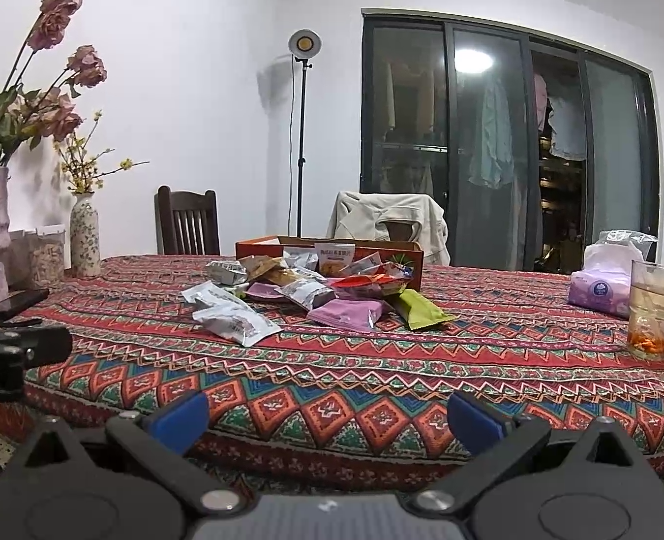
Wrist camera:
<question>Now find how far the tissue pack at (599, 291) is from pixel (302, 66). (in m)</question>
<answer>Close to 2.000 m.</answer>
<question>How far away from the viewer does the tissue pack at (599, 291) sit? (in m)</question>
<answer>About 0.488 m.</answer>
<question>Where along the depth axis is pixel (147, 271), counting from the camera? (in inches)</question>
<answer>It's 29.0 in away.</answer>
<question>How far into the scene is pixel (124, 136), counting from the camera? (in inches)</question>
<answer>The depth is 36.6 in.</answer>
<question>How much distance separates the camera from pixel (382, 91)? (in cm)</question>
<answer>Around 226.4 cm.</answer>
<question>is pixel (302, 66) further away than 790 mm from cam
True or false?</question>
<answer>True.</answer>
